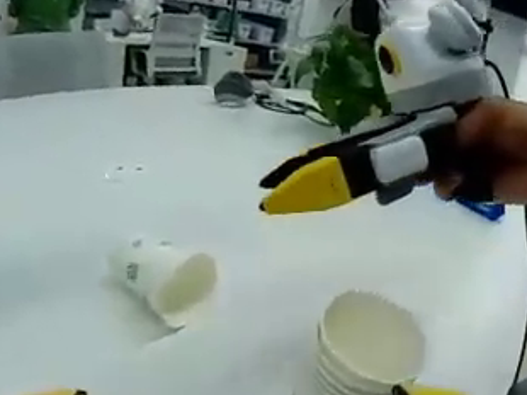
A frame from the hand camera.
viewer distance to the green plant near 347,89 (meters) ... 0.764
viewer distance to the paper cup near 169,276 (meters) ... 0.295
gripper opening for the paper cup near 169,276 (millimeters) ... 58
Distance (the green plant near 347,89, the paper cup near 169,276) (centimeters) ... 66.7
